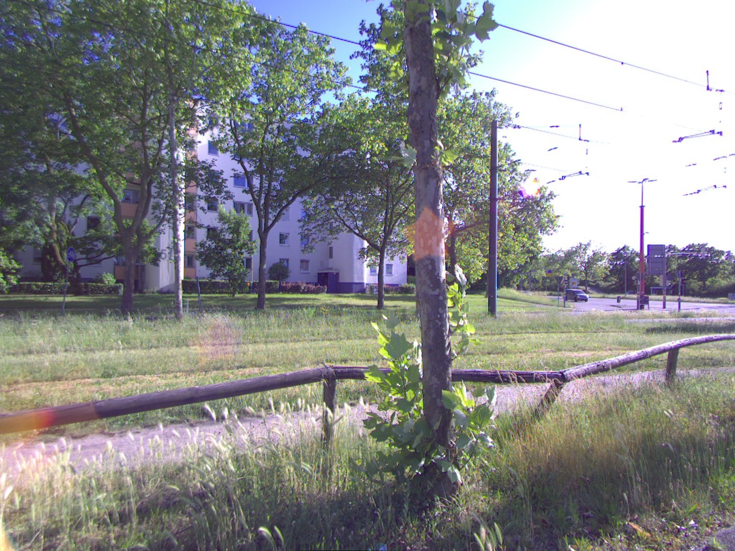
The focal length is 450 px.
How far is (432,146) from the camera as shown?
2.80m

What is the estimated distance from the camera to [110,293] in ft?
96.9

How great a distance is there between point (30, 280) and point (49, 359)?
30945 millimetres

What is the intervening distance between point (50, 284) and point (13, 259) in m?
2.97

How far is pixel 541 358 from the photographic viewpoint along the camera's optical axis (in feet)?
26.3

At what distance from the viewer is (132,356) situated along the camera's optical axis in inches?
286

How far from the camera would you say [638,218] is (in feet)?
156

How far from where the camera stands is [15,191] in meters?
22.8

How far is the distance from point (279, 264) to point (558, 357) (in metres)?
40.4

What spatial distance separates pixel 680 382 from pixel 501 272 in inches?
2474

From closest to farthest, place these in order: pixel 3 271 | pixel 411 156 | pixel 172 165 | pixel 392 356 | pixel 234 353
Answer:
pixel 411 156 < pixel 234 353 < pixel 392 356 < pixel 172 165 < pixel 3 271

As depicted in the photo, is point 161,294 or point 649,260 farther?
point 649,260

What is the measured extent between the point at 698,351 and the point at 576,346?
2.42 meters

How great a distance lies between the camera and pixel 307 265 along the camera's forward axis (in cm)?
5153

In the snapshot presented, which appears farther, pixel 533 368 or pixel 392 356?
pixel 392 356

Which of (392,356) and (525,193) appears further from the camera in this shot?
(525,193)

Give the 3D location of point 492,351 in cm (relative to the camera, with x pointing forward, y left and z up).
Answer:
(935, -254, -150)

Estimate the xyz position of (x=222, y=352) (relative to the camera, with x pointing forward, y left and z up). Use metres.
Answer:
(8.14, 2.65, -1.36)

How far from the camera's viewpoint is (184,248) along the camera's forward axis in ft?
143

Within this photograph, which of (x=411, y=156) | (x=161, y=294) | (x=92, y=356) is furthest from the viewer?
(x=161, y=294)

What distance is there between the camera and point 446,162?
9.09 feet

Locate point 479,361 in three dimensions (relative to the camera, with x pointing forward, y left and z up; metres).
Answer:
(7.35, -1.79, -1.32)

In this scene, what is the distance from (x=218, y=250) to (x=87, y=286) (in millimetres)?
10223
